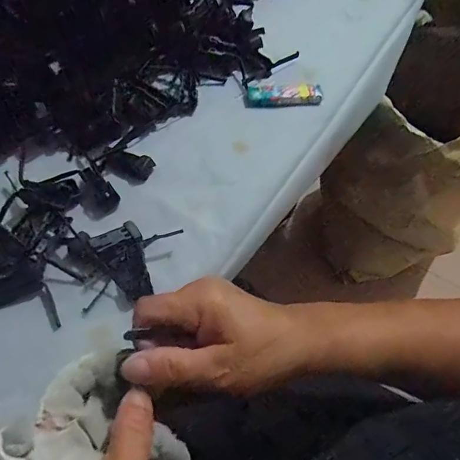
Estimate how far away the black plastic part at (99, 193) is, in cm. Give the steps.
Edge pixels: (94, 170), (94, 220)
Physical span ≈ 4.6 cm
Span in the image = 220 − 170 = 50 px
Focal length ≈ 400 px
Distance from the camera = focal length × physical span / span in the image = 400 × 4.6 / 50 = 36.8 cm
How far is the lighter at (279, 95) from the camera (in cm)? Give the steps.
Edge pixels: (245, 97), (322, 95)
Physical span ≈ 8.4 cm
Span in the image = √((322 − 245)² + (97 − 95)²) = 77 px
Distance from the camera = focal length × physical span / span in the image = 400 × 8.4 / 77 = 43.6 cm
